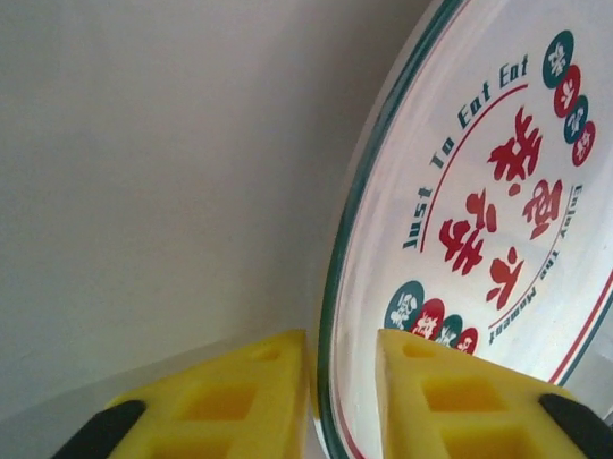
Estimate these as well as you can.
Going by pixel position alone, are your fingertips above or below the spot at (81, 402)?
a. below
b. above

b.

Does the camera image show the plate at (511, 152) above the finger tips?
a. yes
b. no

a.

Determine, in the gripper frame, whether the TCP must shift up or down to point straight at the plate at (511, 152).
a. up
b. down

a.

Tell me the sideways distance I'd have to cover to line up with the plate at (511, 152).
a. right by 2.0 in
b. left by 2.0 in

a.

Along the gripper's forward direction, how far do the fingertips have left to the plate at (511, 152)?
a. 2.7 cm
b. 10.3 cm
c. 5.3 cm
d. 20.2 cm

c.

